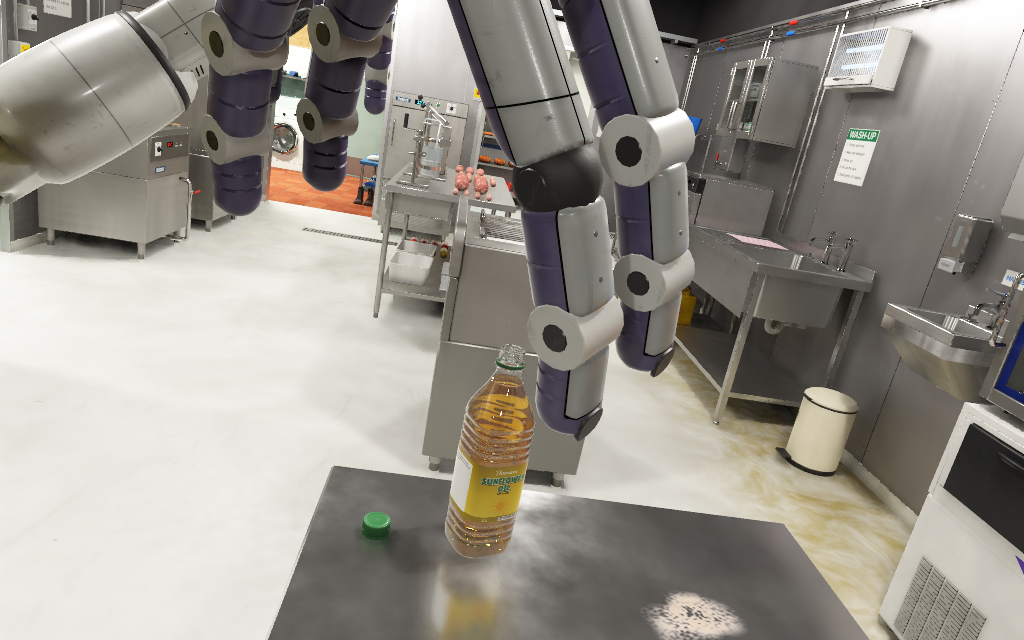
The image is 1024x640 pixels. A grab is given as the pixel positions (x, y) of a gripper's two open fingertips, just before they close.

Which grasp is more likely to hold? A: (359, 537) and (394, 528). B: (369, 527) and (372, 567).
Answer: A

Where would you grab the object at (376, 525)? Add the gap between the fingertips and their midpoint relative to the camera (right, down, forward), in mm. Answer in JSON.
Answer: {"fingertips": [[352, 527], [397, 531]], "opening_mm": 57, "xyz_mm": [-176, 270, 867]}

